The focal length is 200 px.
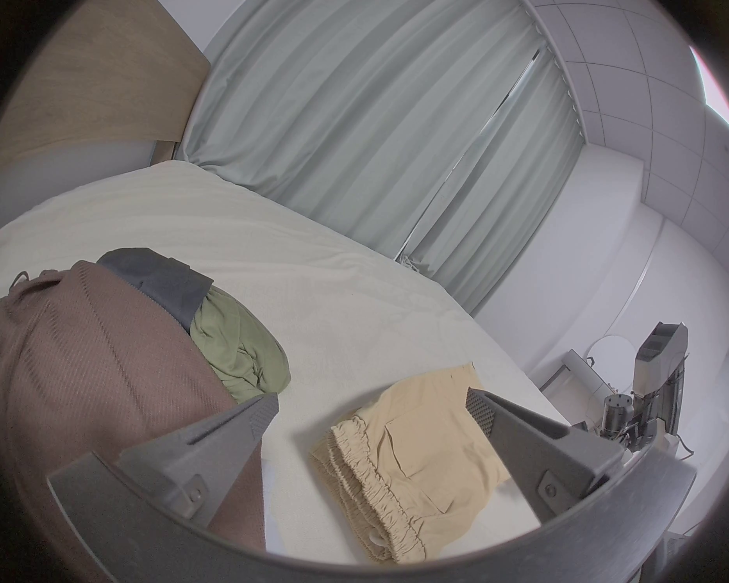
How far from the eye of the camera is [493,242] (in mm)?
1610

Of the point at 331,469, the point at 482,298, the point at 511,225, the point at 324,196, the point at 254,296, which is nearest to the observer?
the point at 331,469

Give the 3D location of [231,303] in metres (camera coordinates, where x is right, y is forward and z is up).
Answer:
(-0.164, 0.223, -0.014)

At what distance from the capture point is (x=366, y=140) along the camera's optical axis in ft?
3.009

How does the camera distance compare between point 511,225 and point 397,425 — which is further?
point 511,225

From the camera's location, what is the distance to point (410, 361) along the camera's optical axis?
1.361 ft

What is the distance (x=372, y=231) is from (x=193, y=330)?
1.203 meters

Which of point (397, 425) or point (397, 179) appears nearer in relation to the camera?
point (397, 425)

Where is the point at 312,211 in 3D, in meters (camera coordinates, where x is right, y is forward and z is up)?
(-0.292, 1.072, 0.445)

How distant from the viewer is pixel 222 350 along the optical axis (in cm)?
17.1

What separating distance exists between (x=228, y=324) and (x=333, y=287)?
0.320 meters

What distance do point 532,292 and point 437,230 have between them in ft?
4.373

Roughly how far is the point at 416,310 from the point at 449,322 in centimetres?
23.1

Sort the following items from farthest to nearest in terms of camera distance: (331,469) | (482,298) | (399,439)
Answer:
(482,298) → (399,439) → (331,469)

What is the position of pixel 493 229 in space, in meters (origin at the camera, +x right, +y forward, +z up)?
(1.153, 1.581, 0.559)

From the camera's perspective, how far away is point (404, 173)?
1.081 metres

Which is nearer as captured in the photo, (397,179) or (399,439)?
(399,439)

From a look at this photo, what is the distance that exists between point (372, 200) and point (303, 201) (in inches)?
15.74

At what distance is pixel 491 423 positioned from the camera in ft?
0.217

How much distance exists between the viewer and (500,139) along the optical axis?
1.053 m

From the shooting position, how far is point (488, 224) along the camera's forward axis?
4.904ft

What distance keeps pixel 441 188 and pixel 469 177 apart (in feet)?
0.813

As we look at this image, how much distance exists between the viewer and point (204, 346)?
161 millimetres
